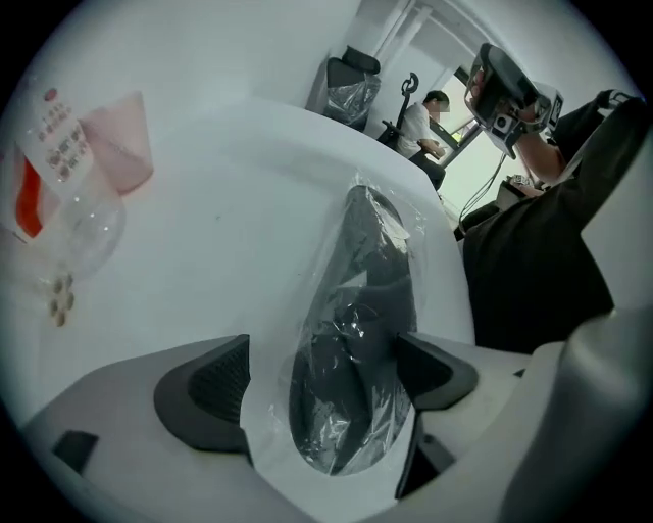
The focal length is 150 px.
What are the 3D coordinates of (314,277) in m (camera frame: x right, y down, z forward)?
(-0.012, 0.016, 0.140)

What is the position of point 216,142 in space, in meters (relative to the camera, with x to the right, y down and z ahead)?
(-0.168, -0.178, 0.169)

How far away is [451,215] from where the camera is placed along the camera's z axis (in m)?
2.193

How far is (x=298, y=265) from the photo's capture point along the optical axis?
0.459 feet

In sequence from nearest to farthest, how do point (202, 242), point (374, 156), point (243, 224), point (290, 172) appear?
point (202, 242) → point (243, 224) → point (290, 172) → point (374, 156)

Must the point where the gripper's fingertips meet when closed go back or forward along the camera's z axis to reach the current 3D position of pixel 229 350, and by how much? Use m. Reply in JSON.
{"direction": "back", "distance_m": 0.044}

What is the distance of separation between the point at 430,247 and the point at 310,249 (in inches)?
8.07

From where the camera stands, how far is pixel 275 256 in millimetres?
135

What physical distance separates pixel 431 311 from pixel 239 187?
0.283m

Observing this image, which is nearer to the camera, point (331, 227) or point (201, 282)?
point (201, 282)

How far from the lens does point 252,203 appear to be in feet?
0.495

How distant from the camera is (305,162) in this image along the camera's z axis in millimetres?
210

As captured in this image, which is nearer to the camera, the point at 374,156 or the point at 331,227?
the point at 331,227

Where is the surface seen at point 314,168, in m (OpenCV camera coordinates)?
(-0.020, -0.138, 0.211)

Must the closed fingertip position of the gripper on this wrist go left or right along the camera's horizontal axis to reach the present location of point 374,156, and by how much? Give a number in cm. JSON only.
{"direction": "right", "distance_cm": 9.9}

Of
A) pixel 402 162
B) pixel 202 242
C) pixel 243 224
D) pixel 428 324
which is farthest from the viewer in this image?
pixel 402 162

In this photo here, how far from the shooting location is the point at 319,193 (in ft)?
0.625

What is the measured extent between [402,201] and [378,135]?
1603 mm

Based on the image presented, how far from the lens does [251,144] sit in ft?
0.625

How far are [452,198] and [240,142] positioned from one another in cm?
329.9

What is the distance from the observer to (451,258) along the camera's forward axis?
0.245m

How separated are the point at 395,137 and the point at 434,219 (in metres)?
1.203

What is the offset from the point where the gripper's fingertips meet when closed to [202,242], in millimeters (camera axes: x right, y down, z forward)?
(-121, -69, 6)

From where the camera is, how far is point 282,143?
21.5 cm

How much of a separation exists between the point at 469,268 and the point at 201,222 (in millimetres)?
417

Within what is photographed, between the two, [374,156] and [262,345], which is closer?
[262,345]

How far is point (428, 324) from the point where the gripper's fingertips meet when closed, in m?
0.133
